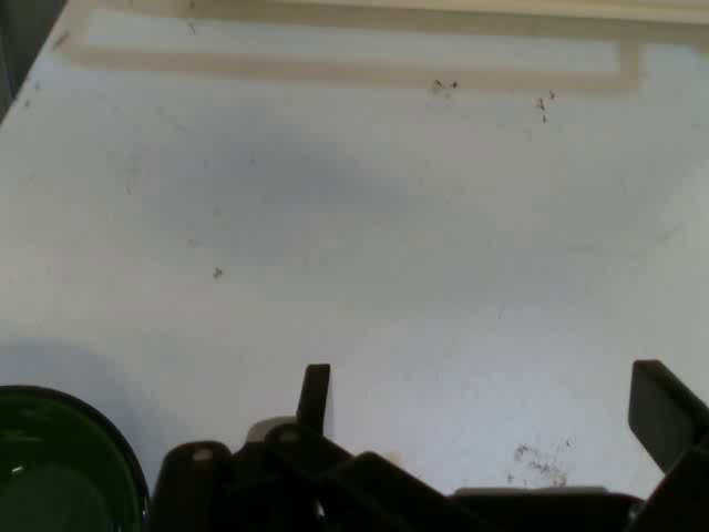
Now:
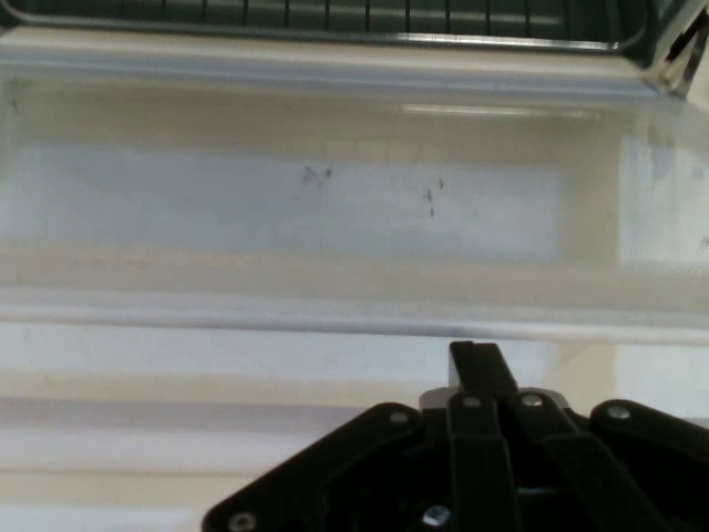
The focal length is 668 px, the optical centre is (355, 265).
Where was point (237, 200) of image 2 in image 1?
[382, 103]
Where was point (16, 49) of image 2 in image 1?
out of view
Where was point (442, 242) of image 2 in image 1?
[556, 139]
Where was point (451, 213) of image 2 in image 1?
[563, 116]
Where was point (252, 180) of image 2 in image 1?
[393, 87]
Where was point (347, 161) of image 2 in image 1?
[473, 72]
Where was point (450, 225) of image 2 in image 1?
[562, 126]
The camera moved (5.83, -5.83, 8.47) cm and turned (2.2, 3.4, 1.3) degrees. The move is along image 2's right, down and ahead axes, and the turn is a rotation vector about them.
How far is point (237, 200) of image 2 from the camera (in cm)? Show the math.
Match in image 1: (382, 103)
Lens distortion: small
With the camera's turn undone = (382, 103) rotated by (-2.2, -3.4, -1.3) degrees = (339, 130)
Shift in x = 339 - 237 = 102 px
Pixels from centre = 339 - 355 = -16 px
Depth = (focal length * move right - pixels from centre * move ahead) / shift = (668 * 5.83 - (-16) * 8.47) / 102 = (3894.44 - (-135.52)) / 102 = 4029.96 / 102 = 39.5 cm
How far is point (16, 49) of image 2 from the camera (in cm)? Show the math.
Match in image 1: out of view, so can't triangulate
Estimated depth ~ 38.3 cm
